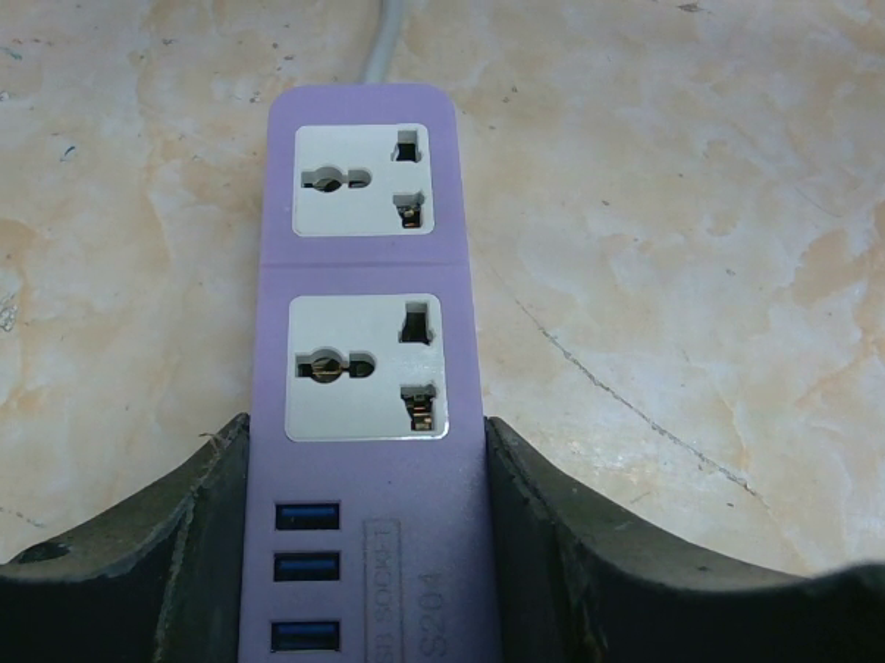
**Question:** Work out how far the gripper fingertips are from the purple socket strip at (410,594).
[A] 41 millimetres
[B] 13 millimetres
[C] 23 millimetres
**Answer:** A

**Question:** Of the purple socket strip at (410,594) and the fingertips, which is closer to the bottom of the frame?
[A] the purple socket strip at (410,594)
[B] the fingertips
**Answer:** A

